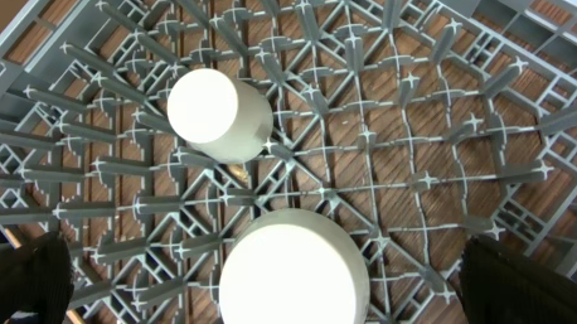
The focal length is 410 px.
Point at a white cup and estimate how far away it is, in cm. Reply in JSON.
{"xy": [219, 111], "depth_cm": 30.4}
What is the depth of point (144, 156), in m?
0.419
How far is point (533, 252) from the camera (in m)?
0.328
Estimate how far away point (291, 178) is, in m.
0.383
